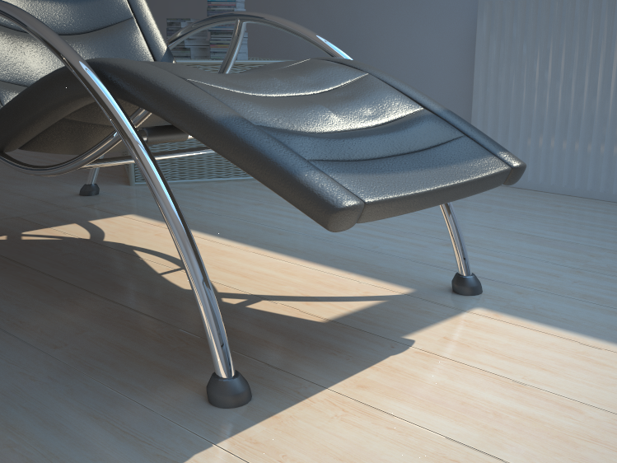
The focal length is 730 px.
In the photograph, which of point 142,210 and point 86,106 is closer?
point 86,106

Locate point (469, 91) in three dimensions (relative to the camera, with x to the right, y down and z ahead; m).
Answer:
(0.73, -0.64, 3.30)

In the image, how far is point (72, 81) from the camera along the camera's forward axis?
4.76 feet

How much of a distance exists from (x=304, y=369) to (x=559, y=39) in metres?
2.06

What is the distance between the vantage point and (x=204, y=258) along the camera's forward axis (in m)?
2.06

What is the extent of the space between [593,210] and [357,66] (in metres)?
1.34

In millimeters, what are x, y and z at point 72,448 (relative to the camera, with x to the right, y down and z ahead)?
(-347, 321, 1095)

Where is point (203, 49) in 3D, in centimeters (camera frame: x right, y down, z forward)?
(-48, -83, 340)

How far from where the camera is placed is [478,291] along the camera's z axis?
1.75 meters

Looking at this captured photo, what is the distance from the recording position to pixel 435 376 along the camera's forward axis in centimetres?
132

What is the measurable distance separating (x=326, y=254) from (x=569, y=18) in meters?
1.49

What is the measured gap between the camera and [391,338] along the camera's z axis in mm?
1493

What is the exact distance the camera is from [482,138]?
1553 millimetres

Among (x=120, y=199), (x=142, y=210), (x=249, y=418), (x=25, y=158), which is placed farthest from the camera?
(x=25, y=158)

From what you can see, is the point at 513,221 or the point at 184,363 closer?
the point at 184,363

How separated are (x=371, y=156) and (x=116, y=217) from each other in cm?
142

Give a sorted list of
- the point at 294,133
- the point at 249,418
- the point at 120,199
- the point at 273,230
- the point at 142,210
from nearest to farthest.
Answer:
the point at 249,418, the point at 294,133, the point at 273,230, the point at 142,210, the point at 120,199

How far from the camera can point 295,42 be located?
3991 millimetres

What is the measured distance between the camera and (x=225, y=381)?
1.22 m

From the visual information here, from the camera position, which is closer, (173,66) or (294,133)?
(294,133)

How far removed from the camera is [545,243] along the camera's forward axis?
2210 mm

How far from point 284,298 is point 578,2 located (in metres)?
1.83

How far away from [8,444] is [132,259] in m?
0.97
